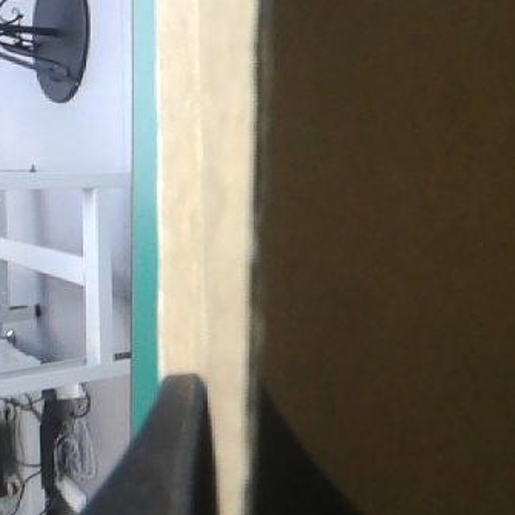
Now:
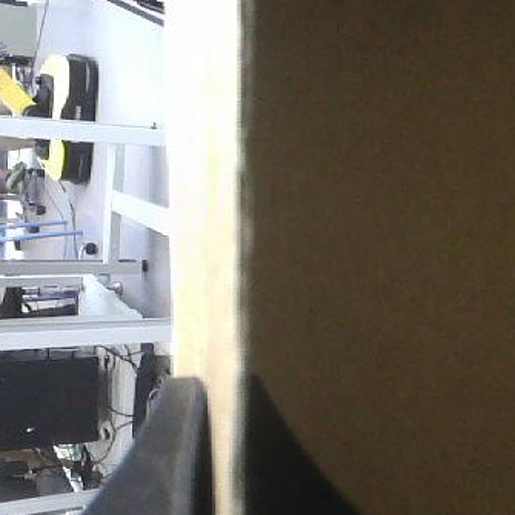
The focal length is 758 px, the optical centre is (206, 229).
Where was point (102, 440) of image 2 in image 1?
[10, 495]
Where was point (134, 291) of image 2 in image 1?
[29, 337]
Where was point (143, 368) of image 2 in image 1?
[46, 415]
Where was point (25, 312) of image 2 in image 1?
out of view
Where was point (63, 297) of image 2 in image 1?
out of view
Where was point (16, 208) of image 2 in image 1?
out of view
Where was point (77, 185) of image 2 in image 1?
out of view
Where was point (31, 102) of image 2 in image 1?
out of view
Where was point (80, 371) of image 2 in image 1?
out of view
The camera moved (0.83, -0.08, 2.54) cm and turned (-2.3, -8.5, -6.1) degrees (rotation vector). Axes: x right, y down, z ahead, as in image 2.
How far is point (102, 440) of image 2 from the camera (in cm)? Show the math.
Same point in image 1: (10, 495)
Lens distortion: small
Without the rotation = (10, 495) rotated by (2.3, 8.5, 6.1) degrees = (104, 439)
Shift in x = 104 - 102 = 2 px, too small to triangulate
Depth ≈ 333.8 cm
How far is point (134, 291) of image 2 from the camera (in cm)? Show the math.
Same point in image 1: (29, 337)
Lens distortion: small
Without the rotation = (29, 337) rotated by (2.3, 8.5, 6.1) degrees = (136, 291)
Shift in x = 136 - 134 = 2 px, too small to triangulate
Depth ≈ 320.3 cm
